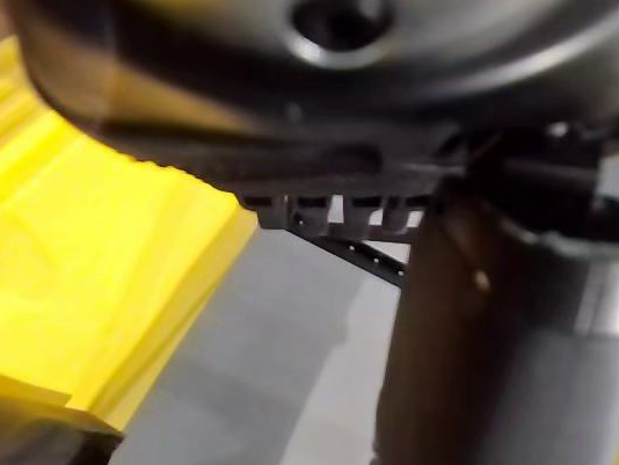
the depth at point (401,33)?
I'd say 1.7 inches.
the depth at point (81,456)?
I'd say 8.8 inches.
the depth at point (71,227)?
I'd say 7.9 inches.
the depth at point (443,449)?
I'd say 2.2 inches.
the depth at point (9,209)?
I'd say 6.3 inches.
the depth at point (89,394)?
I'd say 12.6 inches.
